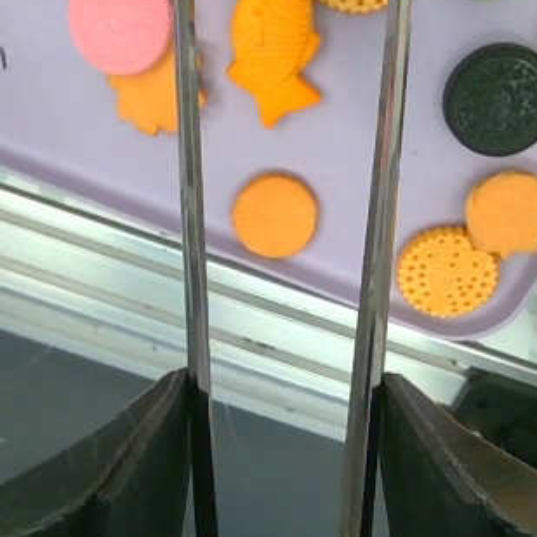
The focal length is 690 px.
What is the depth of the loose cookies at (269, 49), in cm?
27.9
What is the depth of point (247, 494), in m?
0.44
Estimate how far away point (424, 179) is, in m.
0.32
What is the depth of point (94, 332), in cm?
38.9
